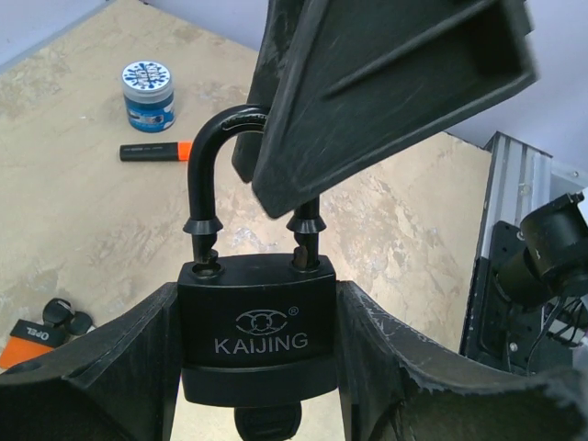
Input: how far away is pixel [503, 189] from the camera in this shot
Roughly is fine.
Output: 61 centimeters
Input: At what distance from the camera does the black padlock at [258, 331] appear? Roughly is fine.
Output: 12 centimeters
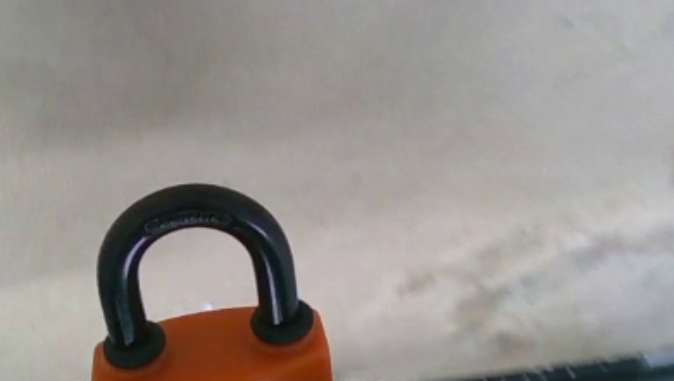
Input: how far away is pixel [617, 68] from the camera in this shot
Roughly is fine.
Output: 20 centimeters
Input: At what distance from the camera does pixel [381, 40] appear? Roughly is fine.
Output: 17 centimeters
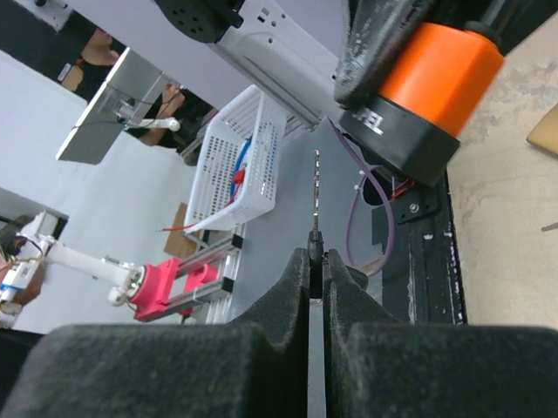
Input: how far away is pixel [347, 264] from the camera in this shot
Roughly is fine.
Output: 60 centimeters
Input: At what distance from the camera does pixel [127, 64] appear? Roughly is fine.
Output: 113 centimeters
